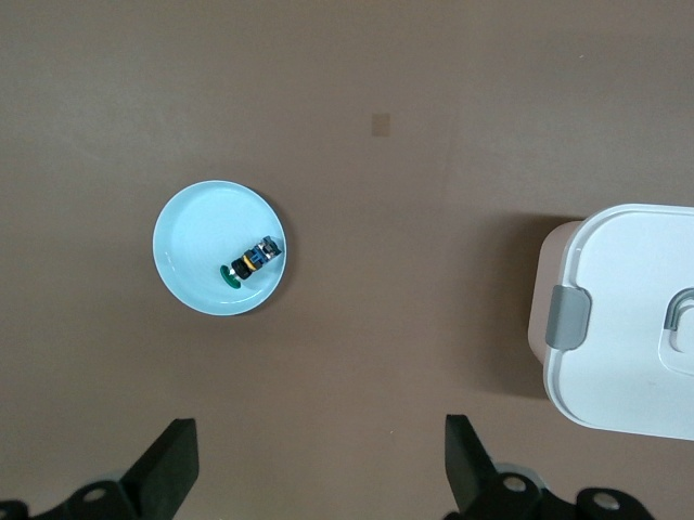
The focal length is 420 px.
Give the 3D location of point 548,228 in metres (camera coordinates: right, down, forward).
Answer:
(0.263, -0.049, 0.556)

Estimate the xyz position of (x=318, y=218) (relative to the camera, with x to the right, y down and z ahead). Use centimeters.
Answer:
(-4.4, -6.3, 57.2)

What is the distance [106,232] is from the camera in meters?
0.592

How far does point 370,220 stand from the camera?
568mm

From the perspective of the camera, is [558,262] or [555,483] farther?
[555,483]

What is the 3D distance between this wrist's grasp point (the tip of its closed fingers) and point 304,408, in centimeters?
48.0

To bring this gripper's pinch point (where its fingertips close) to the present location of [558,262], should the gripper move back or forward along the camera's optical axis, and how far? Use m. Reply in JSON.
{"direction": "forward", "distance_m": 0.266}

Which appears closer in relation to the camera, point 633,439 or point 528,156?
point 528,156

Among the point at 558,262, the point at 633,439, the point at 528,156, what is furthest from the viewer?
the point at 633,439

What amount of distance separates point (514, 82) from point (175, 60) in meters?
0.443

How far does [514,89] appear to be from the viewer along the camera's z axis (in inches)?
20.94

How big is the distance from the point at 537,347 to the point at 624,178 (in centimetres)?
25.3

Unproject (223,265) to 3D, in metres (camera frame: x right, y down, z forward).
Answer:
(-0.171, 0.002, 0.567)

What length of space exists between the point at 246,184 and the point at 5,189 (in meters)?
0.348

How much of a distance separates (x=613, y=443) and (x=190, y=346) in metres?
0.626

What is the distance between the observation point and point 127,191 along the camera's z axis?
581 mm

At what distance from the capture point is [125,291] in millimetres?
604

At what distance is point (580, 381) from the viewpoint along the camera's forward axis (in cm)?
42.5

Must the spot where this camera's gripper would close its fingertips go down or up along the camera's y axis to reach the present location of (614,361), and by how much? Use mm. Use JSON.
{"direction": "down", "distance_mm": 35}

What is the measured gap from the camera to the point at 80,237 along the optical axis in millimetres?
596

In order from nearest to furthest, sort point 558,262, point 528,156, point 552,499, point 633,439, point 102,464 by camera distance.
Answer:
point 552,499
point 558,262
point 528,156
point 633,439
point 102,464

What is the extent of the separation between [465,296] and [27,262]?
630mm

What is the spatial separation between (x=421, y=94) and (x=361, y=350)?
13.94 inches

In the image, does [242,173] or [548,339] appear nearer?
[548,339]

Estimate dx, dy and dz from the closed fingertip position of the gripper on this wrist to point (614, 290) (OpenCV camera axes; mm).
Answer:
(269, -37, 244)

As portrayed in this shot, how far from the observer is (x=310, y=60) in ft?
1.775

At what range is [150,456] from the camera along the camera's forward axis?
0.121m
